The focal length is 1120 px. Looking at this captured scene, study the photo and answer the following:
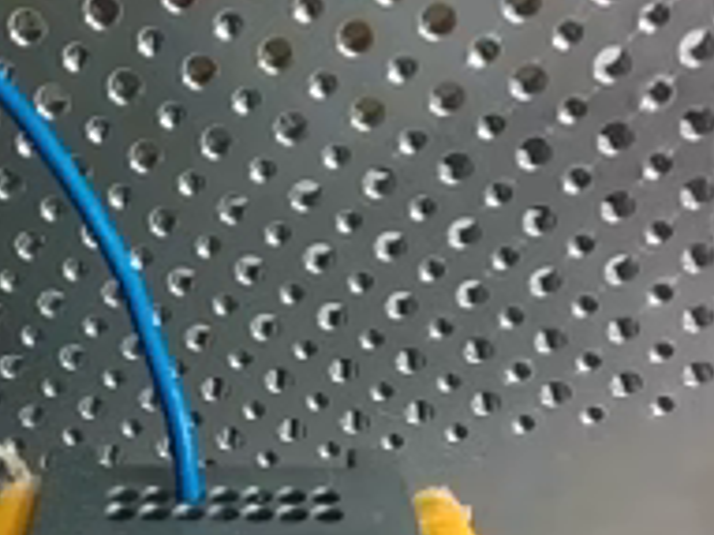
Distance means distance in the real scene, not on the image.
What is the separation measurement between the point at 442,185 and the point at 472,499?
11.5cm

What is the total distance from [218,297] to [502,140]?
0.090 m

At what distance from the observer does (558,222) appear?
31.7 cm

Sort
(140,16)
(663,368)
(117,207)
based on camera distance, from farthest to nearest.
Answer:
(663,368), (117,207), (140,16)

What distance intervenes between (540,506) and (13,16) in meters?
0.222

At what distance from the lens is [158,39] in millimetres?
288

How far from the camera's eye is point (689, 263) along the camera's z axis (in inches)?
12.91

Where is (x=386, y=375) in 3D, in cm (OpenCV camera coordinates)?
(0.9, 3.3, 34.2)

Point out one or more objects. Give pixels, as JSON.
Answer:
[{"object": "cable", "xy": [84, 200]}, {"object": "dark connector block", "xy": [218, 525]}]

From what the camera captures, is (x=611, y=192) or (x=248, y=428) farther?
(x=248, y=428)

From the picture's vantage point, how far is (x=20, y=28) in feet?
0.935

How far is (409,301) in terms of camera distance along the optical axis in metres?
0.332

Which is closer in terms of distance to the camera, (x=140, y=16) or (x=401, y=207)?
(x=140, y=16)

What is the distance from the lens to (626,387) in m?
0.350

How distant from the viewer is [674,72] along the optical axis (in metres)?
0.297

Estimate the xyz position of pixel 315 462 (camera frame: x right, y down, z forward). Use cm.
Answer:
(-1.3, 6.3, 36.0)

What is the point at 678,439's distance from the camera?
0.358 meters

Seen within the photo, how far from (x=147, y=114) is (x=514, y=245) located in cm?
10.7
